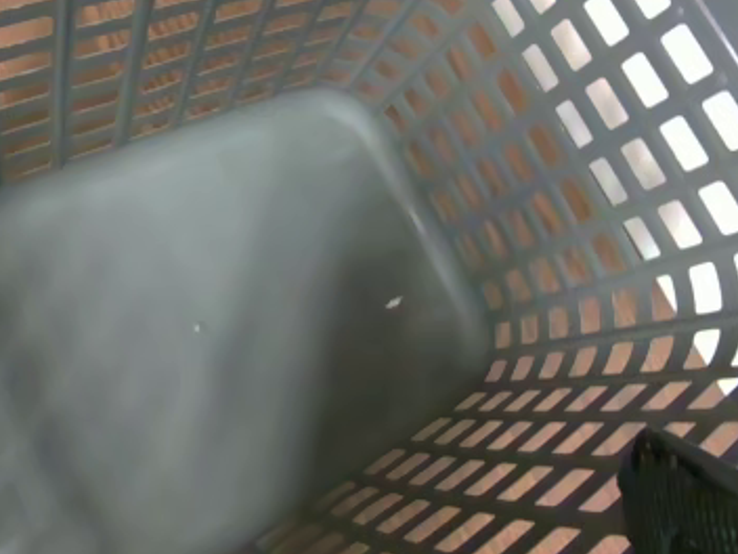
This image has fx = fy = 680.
Give the pixel coordinates of a grey basket. (619,166)
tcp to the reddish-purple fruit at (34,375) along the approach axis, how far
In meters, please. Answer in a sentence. I don't see a reddish-purple fruit.
